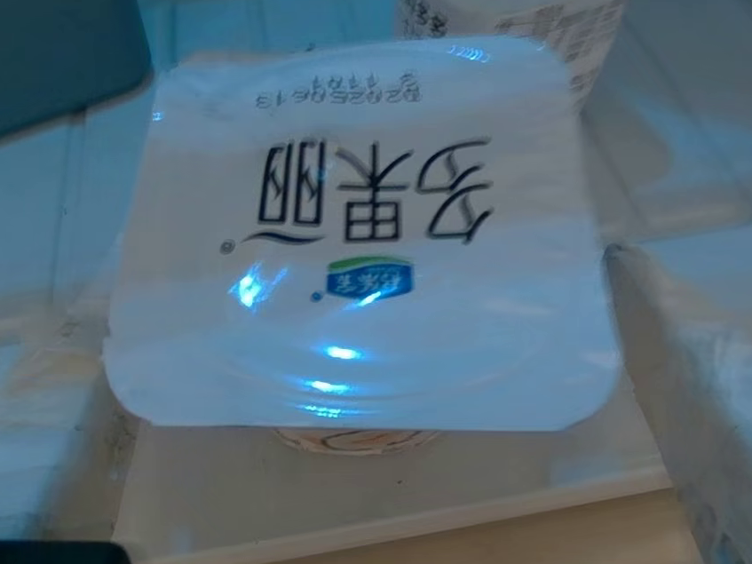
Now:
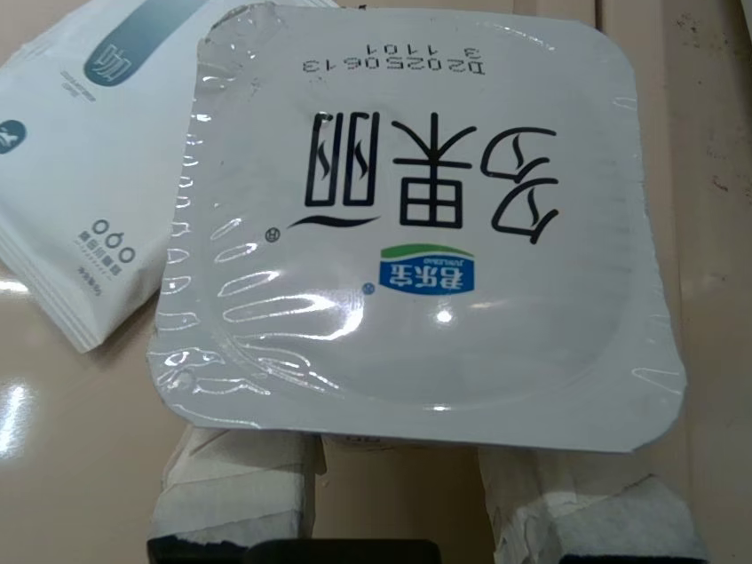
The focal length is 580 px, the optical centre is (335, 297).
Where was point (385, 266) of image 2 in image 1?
moved
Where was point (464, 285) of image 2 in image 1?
moved
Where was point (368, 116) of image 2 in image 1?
moved
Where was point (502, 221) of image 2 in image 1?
moved
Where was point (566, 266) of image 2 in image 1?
moved
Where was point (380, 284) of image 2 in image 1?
moved
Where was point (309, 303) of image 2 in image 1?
moved
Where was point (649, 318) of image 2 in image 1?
moved
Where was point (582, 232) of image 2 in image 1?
moved
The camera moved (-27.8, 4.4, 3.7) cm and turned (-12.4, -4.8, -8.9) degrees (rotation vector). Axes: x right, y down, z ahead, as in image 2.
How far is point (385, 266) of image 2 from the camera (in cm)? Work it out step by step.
In image 1: it moved, so can't triangulate
Depth ~ 7.6 cm
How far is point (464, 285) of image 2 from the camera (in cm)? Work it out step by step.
In image 1: it moved, so can't triangulate
Depth ~ 7.4 cm
